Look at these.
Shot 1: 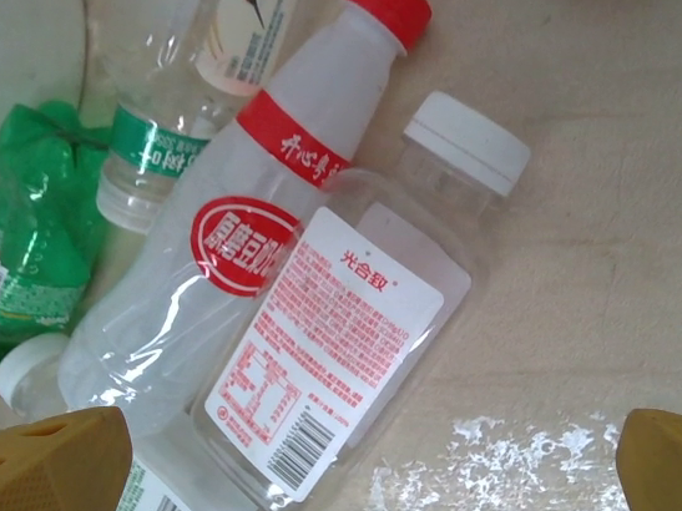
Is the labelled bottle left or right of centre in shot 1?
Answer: left
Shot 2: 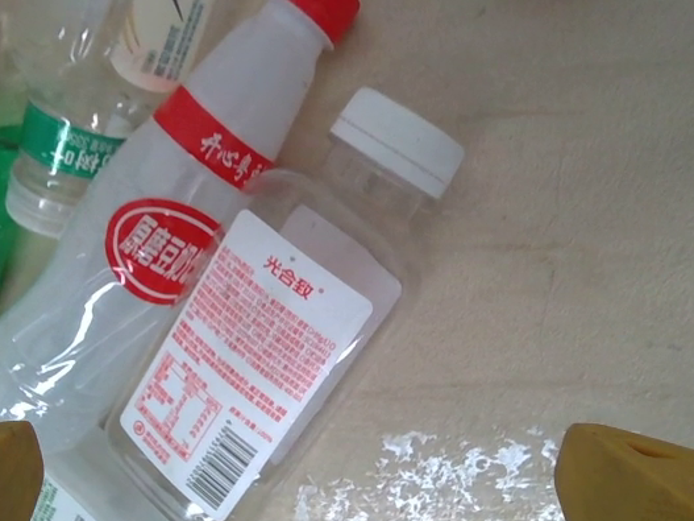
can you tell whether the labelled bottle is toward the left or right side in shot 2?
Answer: left
